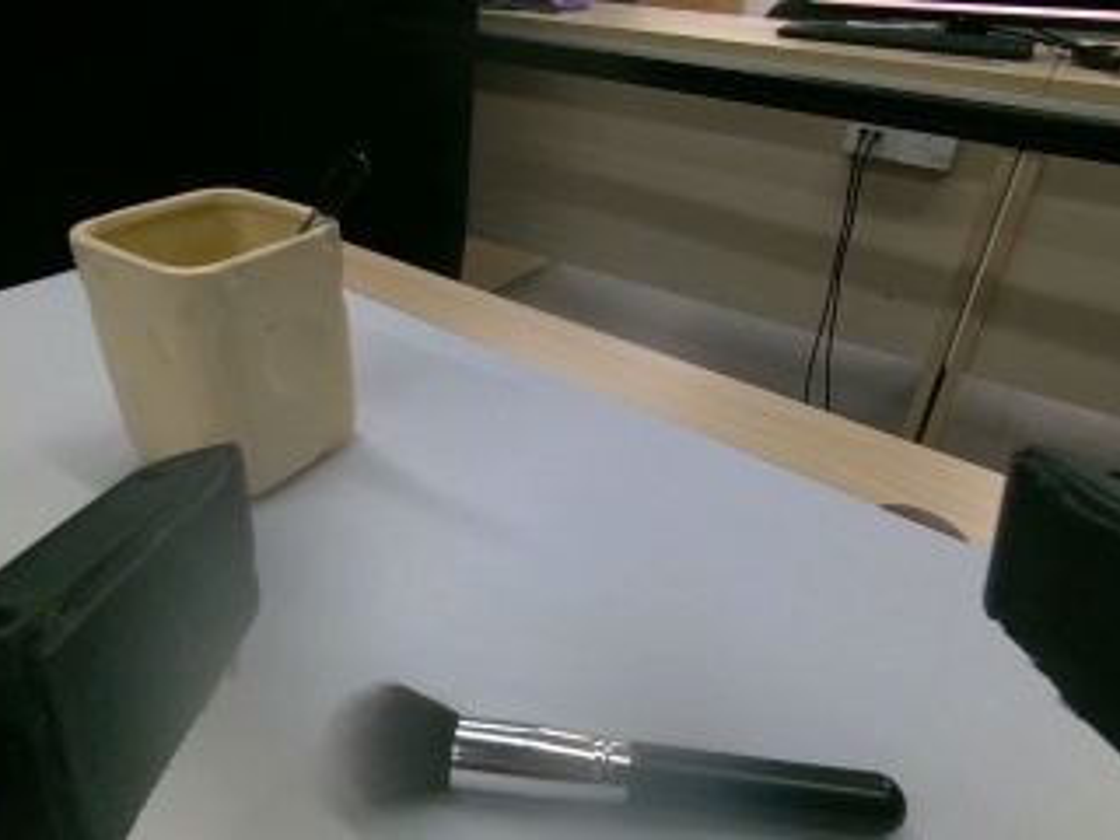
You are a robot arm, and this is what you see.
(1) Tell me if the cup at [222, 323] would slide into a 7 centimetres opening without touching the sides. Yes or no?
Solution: No
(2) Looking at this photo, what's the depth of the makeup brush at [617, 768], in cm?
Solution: 21.4 centimetres from the camera.
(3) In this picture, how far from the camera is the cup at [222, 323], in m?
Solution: Estimated at 0.276 metres.
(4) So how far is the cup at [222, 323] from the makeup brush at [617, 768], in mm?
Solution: Around 202 millimetres.
